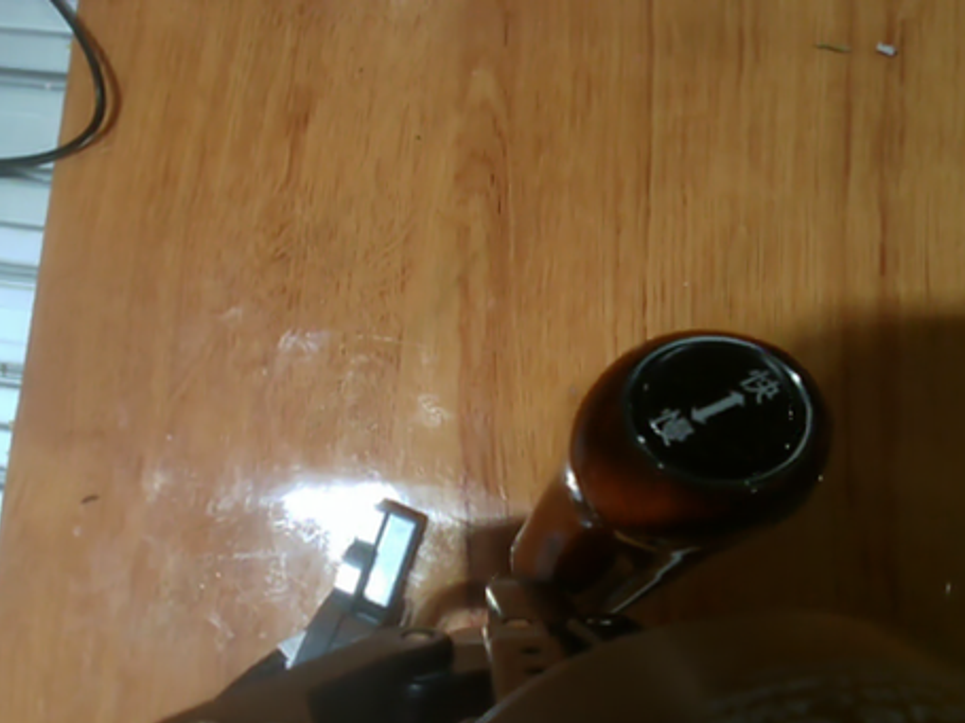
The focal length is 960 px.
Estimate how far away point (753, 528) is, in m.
0.170
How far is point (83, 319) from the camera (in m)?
0.423
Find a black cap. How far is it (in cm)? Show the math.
Location: (717, 395)
Opposite edges: (627, 402), (816, 416)
Apparent size = sqrt((816 - 627)**2 + (416 - 402)**2) = 190 px
Physical size ~ 3.4 cm
Distance = focal length * physical size / apparent size = 960 * 3.4 / 190 = 17.2 cm
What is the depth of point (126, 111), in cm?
43.0
